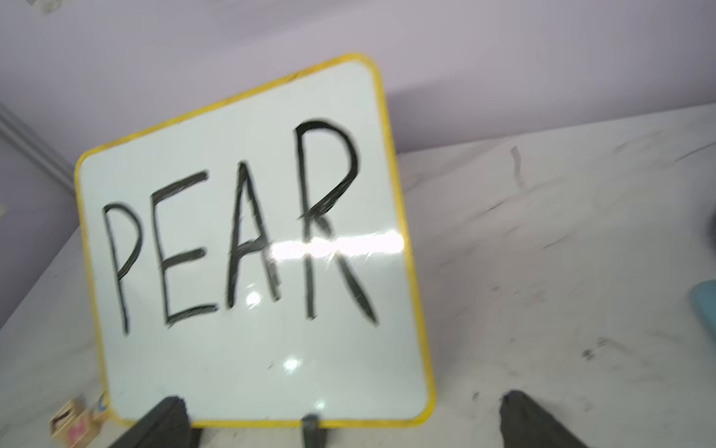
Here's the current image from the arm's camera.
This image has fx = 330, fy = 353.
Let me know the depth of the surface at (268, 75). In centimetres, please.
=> 46.6 centimetres
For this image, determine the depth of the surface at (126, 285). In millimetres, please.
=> 336 millimetres
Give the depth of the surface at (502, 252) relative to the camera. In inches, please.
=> 14.1 inches
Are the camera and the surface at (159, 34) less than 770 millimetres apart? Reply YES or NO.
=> YES
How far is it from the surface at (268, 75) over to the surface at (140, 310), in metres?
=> 0.327 metres
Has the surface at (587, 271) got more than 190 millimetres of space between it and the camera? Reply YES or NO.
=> YES
